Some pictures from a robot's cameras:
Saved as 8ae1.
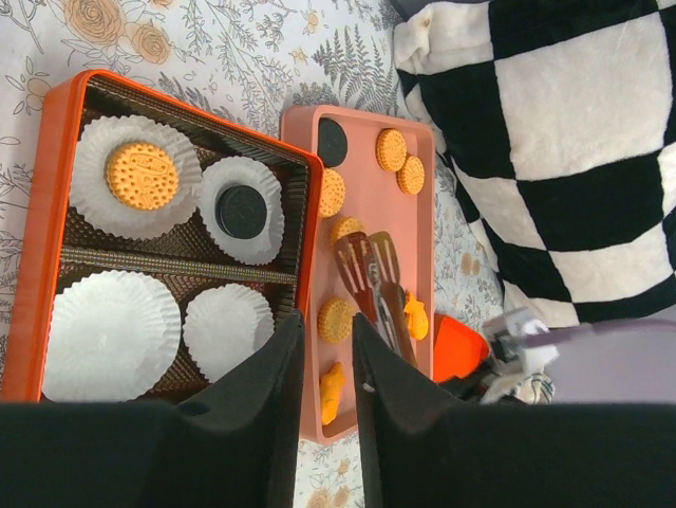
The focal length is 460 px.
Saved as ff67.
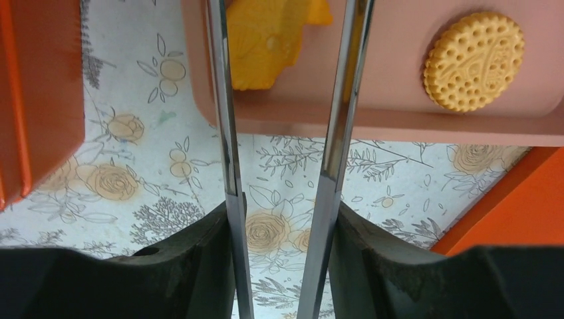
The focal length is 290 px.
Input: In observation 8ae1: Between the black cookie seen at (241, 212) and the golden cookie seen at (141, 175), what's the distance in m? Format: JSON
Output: {"result_m": 0.089}
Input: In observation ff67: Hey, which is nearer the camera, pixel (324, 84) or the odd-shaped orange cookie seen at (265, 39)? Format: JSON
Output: {"result": "odd-shaped orange cookie seen at (265, 39)"}
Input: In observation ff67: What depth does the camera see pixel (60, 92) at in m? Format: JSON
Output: {"result_m": 0.128}
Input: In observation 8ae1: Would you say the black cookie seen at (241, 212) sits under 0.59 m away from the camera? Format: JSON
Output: {"result": true}
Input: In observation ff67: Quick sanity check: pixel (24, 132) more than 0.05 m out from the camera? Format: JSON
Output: {"result": true}
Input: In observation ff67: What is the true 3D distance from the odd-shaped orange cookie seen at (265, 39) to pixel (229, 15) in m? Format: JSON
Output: {"result_m": 0.017}
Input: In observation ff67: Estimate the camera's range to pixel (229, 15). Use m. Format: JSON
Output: {"result_m": 0.116}
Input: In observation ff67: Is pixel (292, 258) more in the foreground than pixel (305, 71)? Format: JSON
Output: {"result": false}
